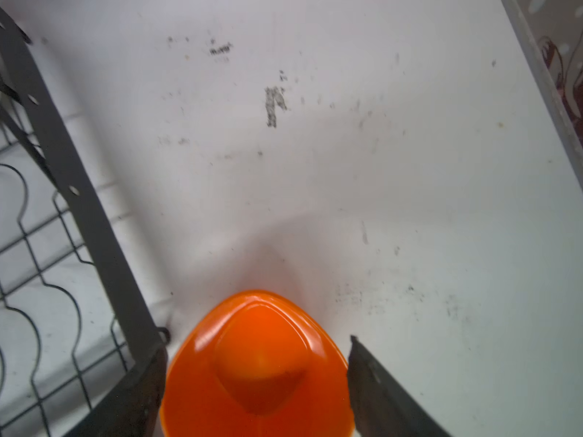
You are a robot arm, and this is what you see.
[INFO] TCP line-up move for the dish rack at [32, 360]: left 19.4cm, down 11.4cm
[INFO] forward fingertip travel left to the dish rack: 7.7cm
